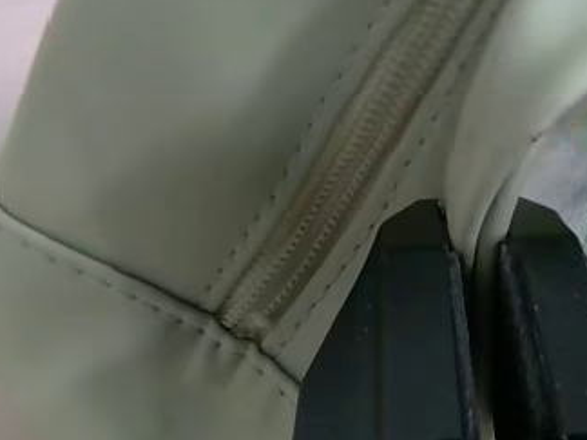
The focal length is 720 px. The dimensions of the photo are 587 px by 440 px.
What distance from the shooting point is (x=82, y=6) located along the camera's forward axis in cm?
11.0

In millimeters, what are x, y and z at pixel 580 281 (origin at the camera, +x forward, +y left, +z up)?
(67, -28, -6)

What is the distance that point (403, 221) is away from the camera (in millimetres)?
83

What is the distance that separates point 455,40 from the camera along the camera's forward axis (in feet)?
0.30

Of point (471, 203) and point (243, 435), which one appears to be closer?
point (471, 203)

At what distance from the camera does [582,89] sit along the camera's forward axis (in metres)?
0.08

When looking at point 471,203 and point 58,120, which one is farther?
point 58,120

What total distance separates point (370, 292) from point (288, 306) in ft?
0.13

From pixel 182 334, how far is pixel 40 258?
0.03 metres

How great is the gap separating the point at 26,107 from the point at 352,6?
57 mm

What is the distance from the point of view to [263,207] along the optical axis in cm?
10.8

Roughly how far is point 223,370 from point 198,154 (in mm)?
34

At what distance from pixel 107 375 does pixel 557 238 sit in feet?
0.27

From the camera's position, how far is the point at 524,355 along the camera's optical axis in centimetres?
6.4

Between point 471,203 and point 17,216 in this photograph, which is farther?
point 17,216

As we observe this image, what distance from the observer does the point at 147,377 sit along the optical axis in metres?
0.12

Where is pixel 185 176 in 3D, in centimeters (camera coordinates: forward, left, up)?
(11.0, 1.6, 0.7)

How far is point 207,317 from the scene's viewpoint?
0.12 metres

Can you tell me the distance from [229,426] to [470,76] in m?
0.06

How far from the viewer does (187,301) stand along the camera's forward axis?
116 mm

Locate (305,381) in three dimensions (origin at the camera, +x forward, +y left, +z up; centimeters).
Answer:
(6.5, -0.1, -1.4)
